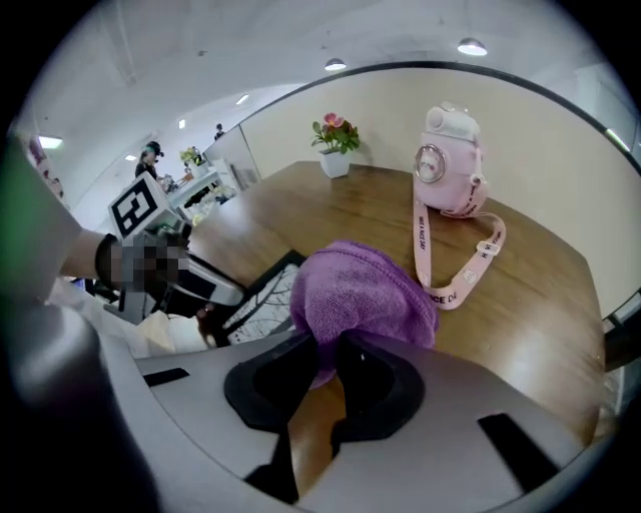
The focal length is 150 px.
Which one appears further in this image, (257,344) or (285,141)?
(285,141)

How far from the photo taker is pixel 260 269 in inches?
8.72

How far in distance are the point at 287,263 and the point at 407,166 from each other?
0.383m

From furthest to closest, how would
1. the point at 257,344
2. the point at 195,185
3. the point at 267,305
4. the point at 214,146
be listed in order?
the point at 214,146, the point at 195,185, the point at 267,305, the point at 257,344

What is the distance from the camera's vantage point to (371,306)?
9.4 cm

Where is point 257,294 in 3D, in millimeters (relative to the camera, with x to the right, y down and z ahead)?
(-87, 49, 179)

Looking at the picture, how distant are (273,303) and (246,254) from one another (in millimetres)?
128

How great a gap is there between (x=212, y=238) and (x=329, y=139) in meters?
0.383

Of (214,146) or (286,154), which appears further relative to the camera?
(214,146)

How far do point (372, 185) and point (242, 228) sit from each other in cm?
30.9

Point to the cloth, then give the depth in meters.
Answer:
(366, 290), 0.096 meters

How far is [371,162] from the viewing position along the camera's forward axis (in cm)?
39.8

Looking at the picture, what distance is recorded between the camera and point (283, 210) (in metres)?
0.319

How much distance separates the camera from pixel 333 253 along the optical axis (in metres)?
0.104

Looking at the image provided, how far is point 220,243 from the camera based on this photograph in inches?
11.53

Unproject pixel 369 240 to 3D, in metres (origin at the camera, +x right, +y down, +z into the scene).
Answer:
(0.062, -0.021, 0.215)

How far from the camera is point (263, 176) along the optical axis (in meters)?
0.926

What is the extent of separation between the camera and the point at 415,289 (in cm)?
9.8
